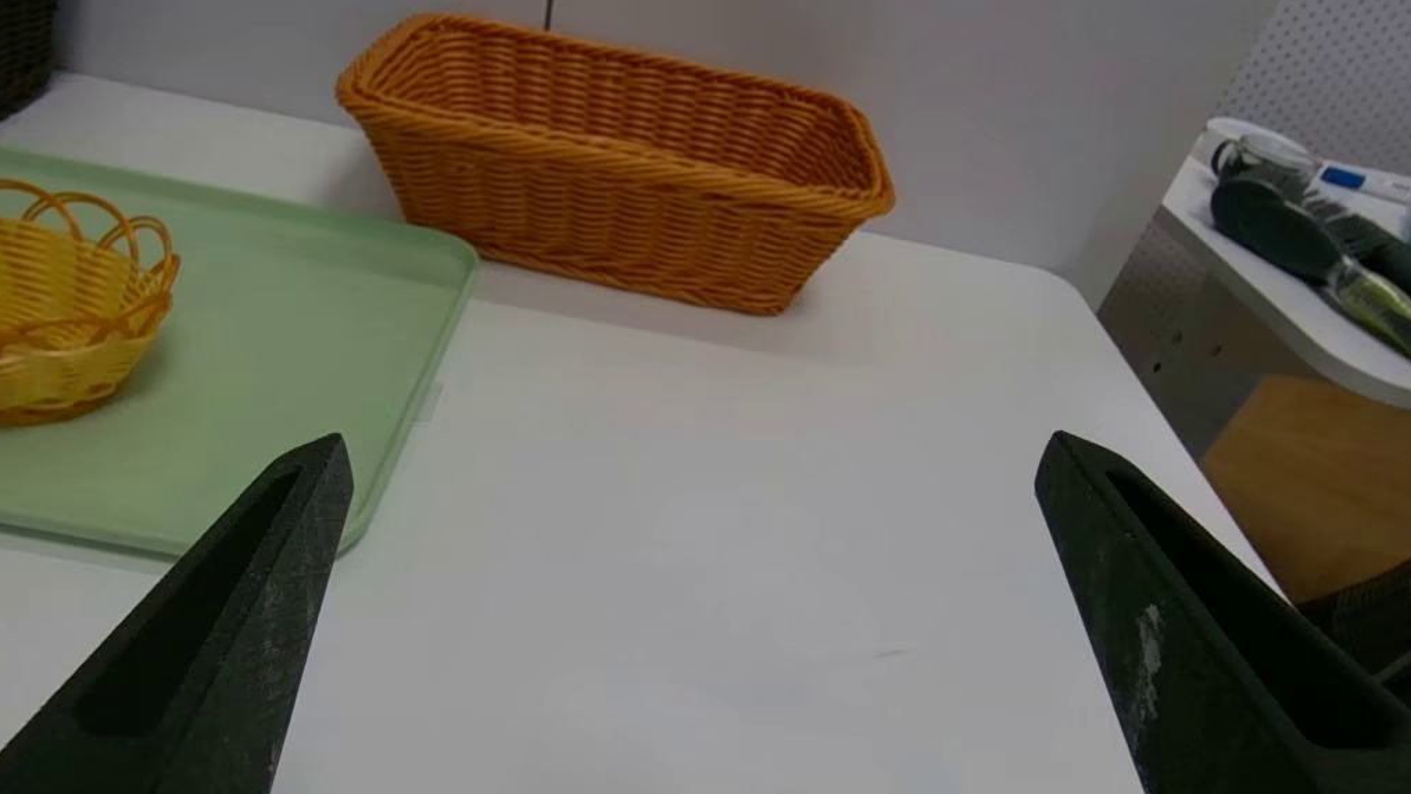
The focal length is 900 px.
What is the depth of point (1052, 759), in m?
0.308
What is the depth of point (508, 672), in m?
0.297
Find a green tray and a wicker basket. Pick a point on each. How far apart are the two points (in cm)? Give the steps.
Green tray: pixel (319, 292), depth ≈ 45.3 cm
Wicker basket: pixel (670, 178), depth ≈ 43.6 cm
Difference across the image ≈ 18.3 cm
Depth difference = 45.3 − 43.6 = 1.7 cm
Total distance = √(difference across the image² + depth difference²) = √(18.3² + 1.7²) = 18.4 cm
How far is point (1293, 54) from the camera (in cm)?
106.7
